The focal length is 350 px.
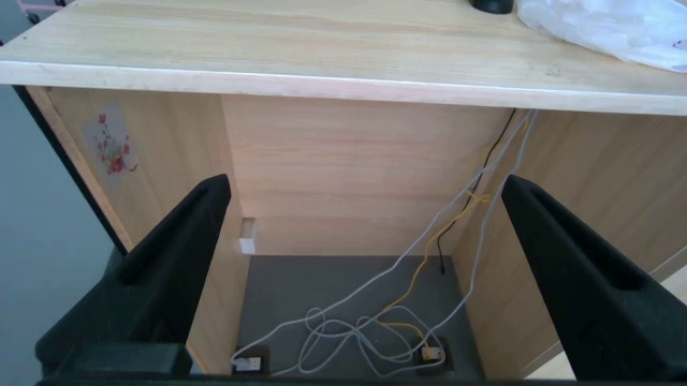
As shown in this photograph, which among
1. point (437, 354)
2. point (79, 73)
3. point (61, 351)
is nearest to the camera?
point (61, 351)

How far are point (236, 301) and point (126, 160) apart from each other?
0.693 m

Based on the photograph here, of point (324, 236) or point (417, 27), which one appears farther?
point (324, 236)

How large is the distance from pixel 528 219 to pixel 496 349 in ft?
3.344

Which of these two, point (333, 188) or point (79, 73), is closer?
point (79, 73)

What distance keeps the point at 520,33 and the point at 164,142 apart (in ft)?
1.534

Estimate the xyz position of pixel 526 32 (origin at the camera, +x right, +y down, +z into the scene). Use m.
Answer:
(0.197, -0.178, 0.380)

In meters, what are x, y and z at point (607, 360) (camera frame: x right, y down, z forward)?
(0.060, 0.037, 0.081)

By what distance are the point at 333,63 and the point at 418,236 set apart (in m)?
0.964

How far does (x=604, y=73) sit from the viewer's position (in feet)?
1.050

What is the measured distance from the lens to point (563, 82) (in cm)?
29.9

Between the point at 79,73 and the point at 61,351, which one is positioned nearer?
the point at 61,351

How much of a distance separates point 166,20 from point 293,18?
11.4 cm

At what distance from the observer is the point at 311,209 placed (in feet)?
3.498

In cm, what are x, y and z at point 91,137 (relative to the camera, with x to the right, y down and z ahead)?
(-23.9, -5.8, 34.0)

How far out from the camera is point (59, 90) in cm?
29.4

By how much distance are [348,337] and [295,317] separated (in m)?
0.169

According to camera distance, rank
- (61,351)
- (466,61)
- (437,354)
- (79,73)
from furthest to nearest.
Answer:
(437,354) > (466,61) > (79,73) > (61,351)

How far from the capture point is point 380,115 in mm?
848

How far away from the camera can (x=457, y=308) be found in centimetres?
113.4

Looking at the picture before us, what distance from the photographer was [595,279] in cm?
8.5

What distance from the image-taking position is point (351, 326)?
1.081 m

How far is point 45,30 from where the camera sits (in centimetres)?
28.4
